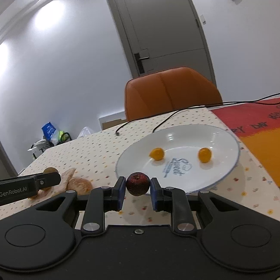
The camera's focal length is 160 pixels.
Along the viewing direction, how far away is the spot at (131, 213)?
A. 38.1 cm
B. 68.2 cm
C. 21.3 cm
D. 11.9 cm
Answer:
C
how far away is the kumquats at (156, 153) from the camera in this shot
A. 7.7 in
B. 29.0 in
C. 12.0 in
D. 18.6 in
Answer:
C
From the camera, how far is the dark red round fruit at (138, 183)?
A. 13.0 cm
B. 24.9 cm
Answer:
A
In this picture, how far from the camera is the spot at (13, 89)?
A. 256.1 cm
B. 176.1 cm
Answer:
B
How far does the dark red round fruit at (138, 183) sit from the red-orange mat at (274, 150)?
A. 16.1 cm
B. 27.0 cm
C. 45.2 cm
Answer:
B
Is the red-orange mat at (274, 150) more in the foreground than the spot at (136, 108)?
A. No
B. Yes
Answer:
B
